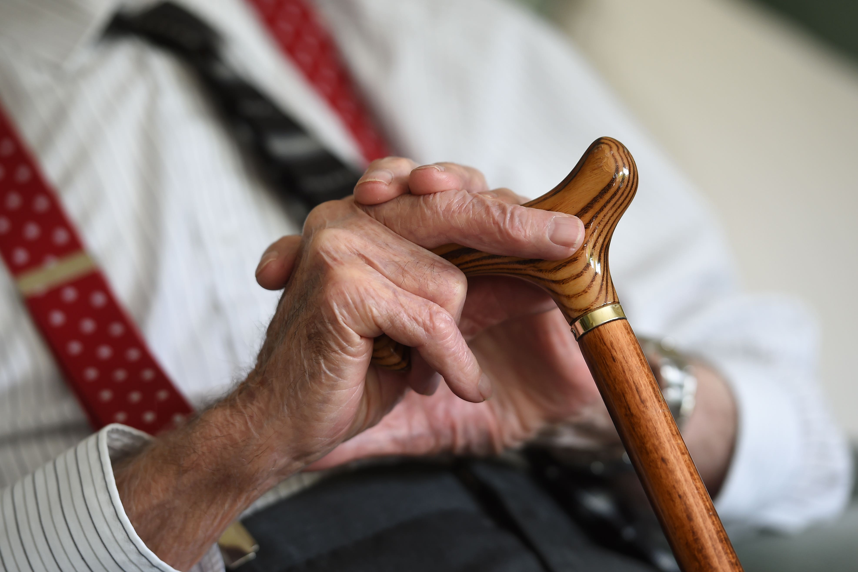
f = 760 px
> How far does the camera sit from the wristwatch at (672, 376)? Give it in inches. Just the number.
16.0
